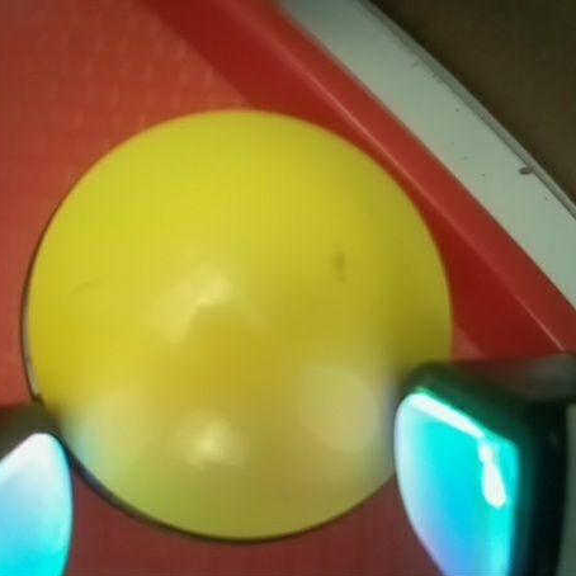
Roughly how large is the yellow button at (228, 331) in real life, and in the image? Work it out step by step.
Physical size ≈ 6.9 cm
Edges: (143, 512), (324, 129)
Apparent size = √((324 - 143)² + (512 - 129)²) = 424 px
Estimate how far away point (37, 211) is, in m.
0.104
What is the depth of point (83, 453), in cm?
6.0
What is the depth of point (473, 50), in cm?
11.8
